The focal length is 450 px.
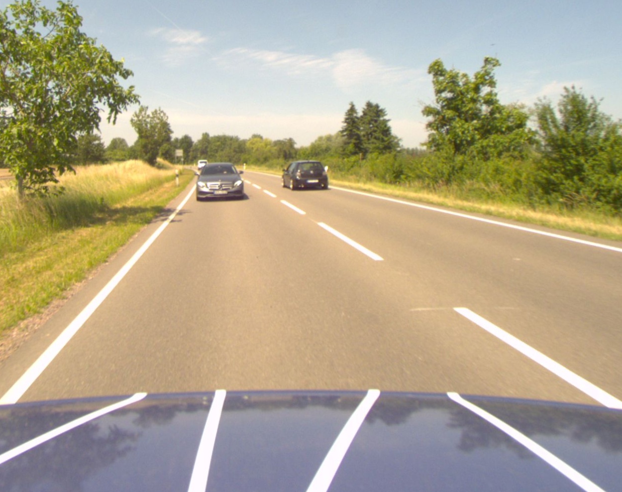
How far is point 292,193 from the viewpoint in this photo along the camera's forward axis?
21178 mm

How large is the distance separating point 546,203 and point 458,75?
9.55m

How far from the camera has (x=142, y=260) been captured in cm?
754

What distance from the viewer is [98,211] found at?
13572 mm

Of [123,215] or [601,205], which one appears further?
[123,215]

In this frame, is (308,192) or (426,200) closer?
(426,200)

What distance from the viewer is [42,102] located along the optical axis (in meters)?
9.74

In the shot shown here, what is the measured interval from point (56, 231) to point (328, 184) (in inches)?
469

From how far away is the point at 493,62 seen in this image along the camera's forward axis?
20446 mm

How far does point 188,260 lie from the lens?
756 cm

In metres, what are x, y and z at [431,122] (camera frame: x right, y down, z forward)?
(5.36, -5.70, 21.68)

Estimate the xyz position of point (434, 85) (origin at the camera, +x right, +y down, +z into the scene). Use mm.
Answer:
(5372, -7218, 20943)

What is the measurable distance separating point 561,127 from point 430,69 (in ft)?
31.8

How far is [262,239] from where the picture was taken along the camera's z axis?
9.47 m

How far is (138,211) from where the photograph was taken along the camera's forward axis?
48.0ft

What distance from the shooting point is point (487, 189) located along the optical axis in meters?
16.5

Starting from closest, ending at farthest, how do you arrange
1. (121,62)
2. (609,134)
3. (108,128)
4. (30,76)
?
(30,76), (121,62), (108,128), (609,134)

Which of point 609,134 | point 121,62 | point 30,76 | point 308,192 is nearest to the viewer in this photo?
point 30,76

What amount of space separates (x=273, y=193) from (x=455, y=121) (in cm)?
878

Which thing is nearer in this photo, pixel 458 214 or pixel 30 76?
pixel 30 76

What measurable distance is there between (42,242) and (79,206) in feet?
12.0

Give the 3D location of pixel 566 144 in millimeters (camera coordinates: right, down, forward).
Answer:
(6224, -2654, 12613)

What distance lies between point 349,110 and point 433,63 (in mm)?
59217
